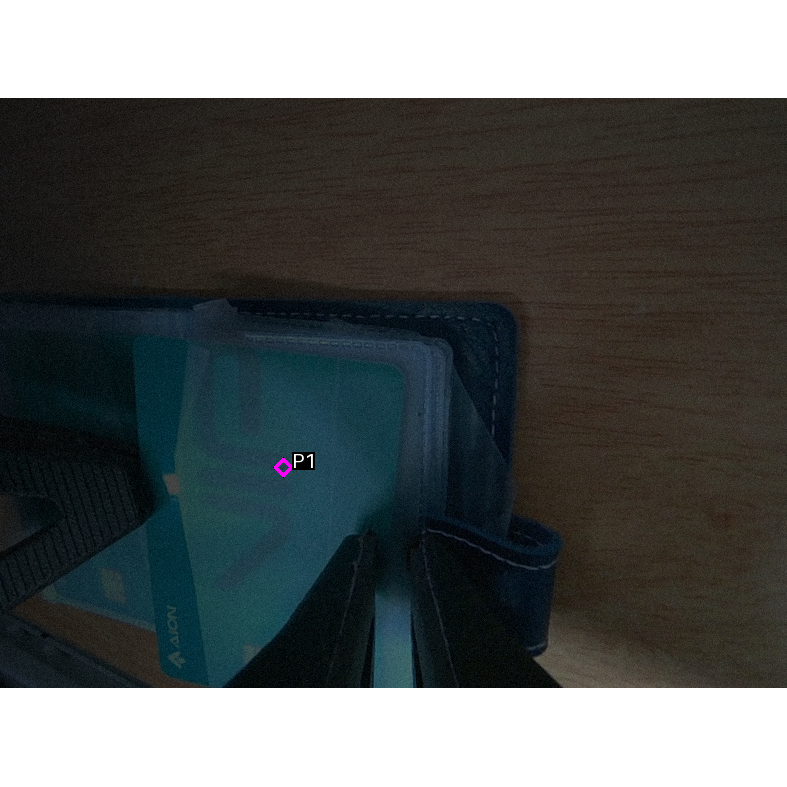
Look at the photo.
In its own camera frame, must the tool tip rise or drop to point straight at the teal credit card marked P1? Up
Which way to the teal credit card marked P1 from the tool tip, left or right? Left
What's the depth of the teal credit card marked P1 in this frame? 3.9 inches
